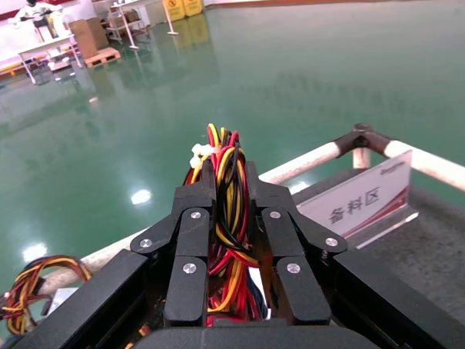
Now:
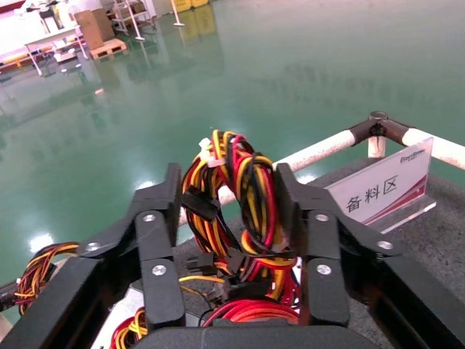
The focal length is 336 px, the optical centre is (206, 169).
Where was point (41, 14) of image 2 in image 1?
[35, 24]
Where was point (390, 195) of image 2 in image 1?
[373, 206]
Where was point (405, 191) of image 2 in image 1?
[387, 202]
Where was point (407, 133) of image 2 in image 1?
[389, 145]
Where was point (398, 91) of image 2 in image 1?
[389, 99]
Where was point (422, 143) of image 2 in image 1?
[402, 155]
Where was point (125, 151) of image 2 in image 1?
[119, 159]
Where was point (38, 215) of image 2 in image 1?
[32, 225]
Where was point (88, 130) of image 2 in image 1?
[82, 138]
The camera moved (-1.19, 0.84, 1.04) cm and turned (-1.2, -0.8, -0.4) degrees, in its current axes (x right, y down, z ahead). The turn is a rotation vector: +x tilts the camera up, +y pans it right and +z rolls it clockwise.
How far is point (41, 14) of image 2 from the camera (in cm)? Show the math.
In image 1: (35, 24)
Lens distortion: small
With the camera's turn undone = (35, 24) rotated by (1.2, 0.8, 0.4) degrees = (40, 15)
Shift in x = 40 − 41 = -1 px, too small to triangulate
Depth by eye ≈ 705.4 cm
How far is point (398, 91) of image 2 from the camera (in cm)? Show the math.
In image 1: (389, 99)
Lens distortion: small
With the camera's turn undone = (389, 99) rotated by (1.2, 0.8, 0.4) degrees = (397, 92)
Shift in x = 397 − 398 = -1 px, too small to triangulate
Depth by eye ≈ 306.8 cm
